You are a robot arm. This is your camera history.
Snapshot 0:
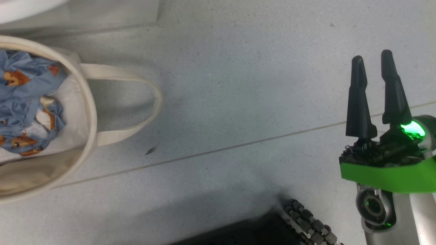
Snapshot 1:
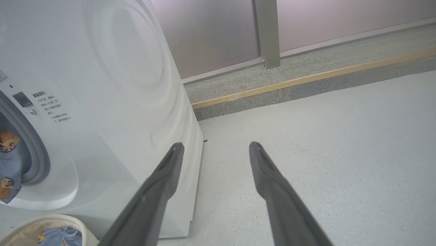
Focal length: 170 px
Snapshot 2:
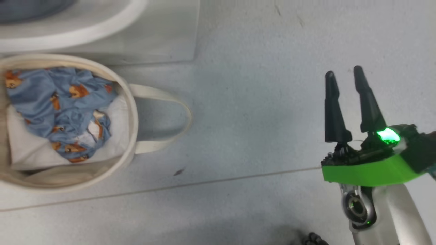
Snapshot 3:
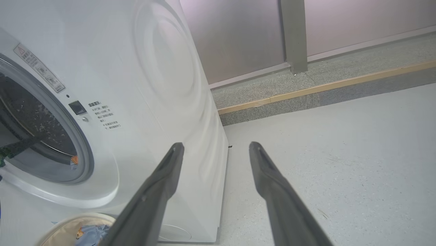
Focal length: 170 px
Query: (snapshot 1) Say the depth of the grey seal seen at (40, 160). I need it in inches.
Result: 12.4 inches
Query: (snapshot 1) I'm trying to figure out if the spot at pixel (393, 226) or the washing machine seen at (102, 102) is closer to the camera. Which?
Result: the washing machine seen at (102, 102)
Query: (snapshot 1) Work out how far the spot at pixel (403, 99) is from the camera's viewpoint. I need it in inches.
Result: 26.1 inches
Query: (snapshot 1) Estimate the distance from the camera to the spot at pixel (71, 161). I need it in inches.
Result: 11.1 inches
